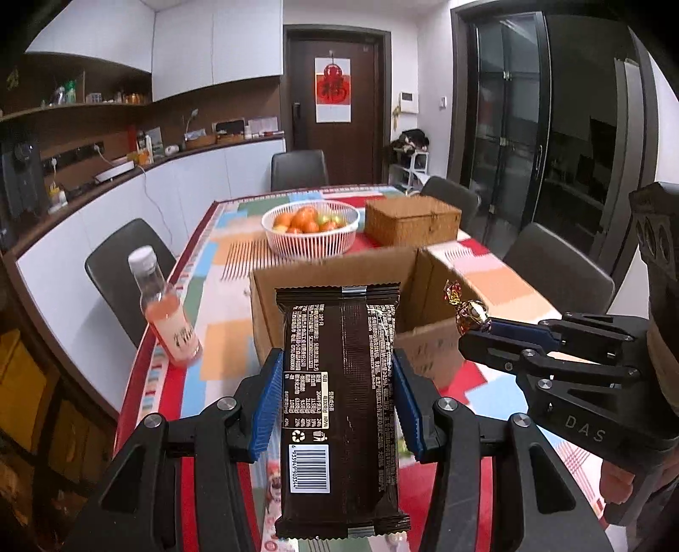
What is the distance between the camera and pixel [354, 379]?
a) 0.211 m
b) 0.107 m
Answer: b
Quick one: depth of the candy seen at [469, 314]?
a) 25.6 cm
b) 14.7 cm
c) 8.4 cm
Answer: b
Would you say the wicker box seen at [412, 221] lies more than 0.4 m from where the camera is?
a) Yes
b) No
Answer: a
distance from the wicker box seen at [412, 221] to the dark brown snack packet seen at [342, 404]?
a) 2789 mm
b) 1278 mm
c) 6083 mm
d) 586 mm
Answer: d
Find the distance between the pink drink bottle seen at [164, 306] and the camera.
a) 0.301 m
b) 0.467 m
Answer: a
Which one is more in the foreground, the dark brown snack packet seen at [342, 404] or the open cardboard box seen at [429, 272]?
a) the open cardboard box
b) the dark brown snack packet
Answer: b
